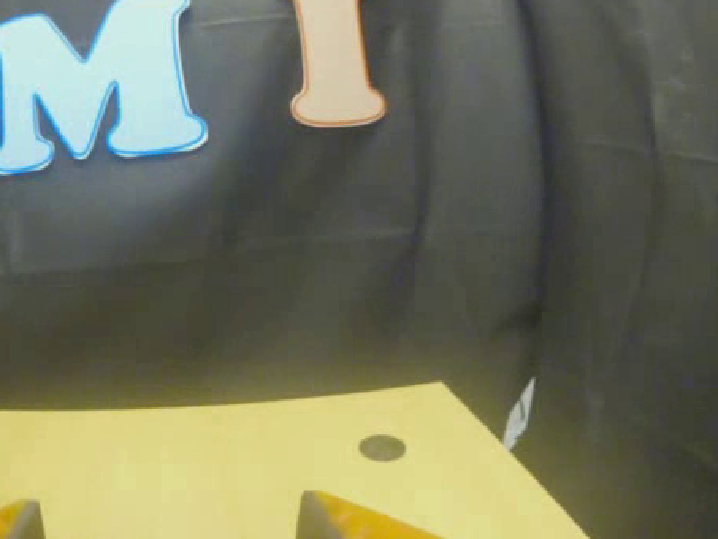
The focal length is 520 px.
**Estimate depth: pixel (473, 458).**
About 528 mm.

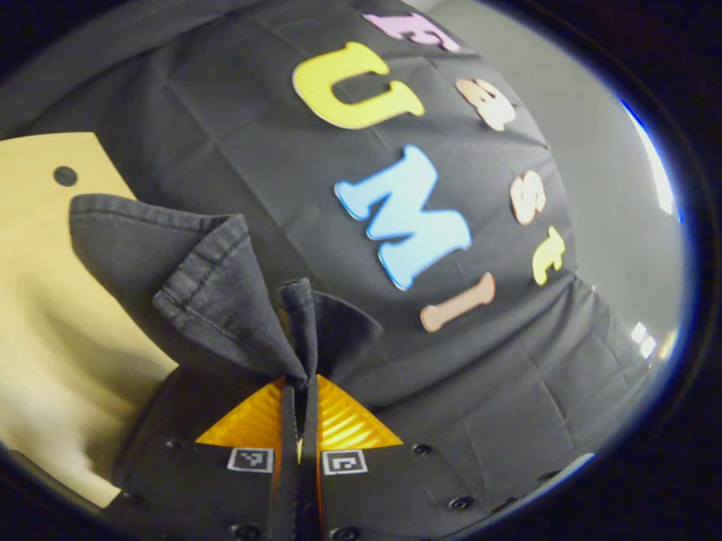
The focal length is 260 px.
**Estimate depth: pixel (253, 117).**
About 384 mm.

